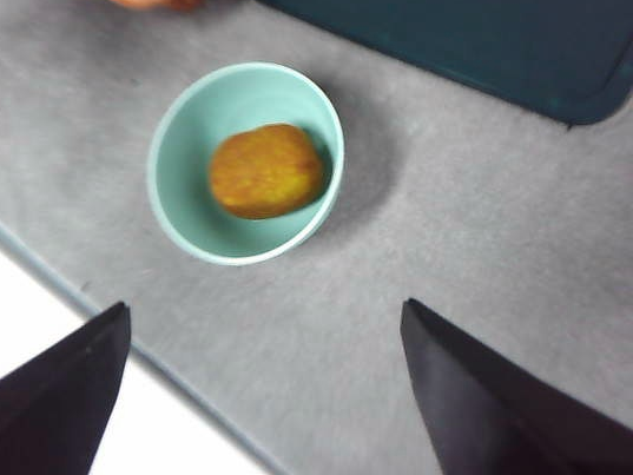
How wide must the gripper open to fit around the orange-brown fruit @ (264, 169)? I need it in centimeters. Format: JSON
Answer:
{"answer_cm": 6.7}
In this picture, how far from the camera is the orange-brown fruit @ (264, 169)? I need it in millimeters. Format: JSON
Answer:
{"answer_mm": 312}
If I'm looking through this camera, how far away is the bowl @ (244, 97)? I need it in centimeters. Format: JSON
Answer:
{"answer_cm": 34.2}
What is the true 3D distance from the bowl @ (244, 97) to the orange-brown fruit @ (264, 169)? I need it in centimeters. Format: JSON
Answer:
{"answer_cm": 5.8}
